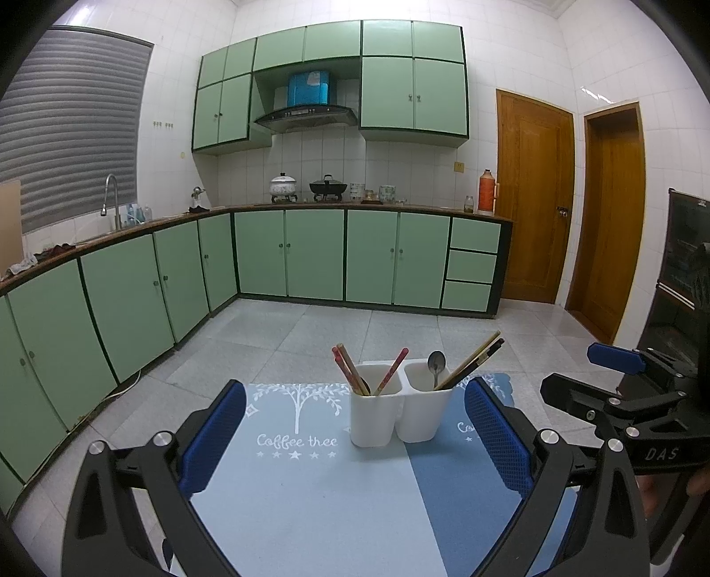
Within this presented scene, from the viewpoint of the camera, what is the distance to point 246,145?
6.766 feet

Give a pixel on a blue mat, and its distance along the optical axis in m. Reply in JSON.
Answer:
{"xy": [311, 497], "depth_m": 0.301}

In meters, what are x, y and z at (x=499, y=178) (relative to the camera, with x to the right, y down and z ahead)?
(1.301, -1.112, 2.023)

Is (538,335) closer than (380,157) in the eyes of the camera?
Yes

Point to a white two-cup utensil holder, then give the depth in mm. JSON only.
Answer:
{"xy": [400, 415], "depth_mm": 382}

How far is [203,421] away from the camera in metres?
0.073

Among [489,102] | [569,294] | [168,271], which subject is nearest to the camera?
[168,271]

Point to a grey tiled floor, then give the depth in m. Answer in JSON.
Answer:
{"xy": [311, 329], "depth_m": 1.814}

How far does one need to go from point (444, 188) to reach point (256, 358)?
6.578 feet

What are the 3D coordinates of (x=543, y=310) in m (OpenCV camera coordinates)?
(1.835, 0.078, 2.195)

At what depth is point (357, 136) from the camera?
2.092 m

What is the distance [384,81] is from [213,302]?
2.089 metres

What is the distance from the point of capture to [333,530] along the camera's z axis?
0.255 meters

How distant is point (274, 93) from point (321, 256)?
5.798ft

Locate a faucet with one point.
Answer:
(117, 215)

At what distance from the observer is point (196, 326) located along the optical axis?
175.3 cm

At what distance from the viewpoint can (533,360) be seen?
1456 mm

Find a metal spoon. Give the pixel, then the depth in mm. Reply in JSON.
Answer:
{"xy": [436, 364], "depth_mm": 404}

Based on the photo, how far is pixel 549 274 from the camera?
7.437 ft

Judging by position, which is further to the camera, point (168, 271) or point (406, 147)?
point (406, 147)

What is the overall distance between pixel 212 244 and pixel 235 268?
1.273 ft

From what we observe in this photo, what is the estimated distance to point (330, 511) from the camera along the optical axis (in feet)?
0.926
